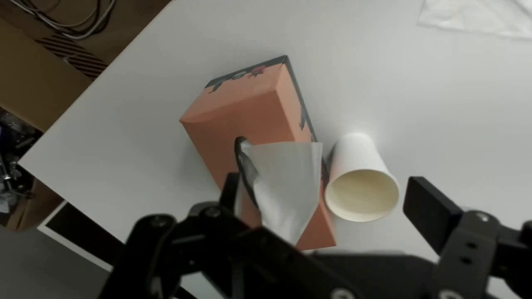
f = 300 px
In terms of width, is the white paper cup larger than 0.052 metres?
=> yes
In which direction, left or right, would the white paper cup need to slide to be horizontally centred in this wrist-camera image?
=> left
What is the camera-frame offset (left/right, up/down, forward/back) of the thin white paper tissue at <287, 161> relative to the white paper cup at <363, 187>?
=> 0.108 metres to the left; 0.039 metres up; 0.110 metres back
